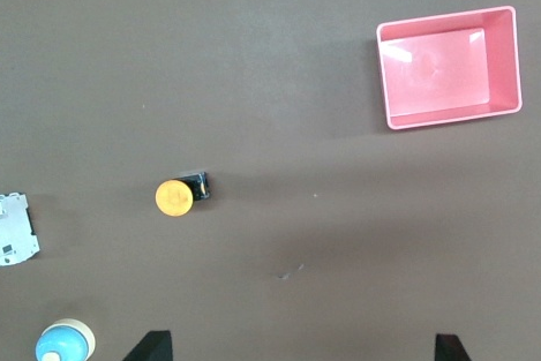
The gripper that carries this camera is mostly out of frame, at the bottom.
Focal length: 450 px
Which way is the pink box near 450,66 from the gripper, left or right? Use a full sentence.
Relative to my fingers, the pink box near 450,66 is on my right.
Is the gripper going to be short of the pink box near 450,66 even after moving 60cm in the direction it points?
nope
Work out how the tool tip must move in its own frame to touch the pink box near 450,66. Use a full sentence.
The fingertips will meet the pink box near 450,66 after a gripper-frame move of 14.8cm right, 15.4cm up and 38.3cm forward.
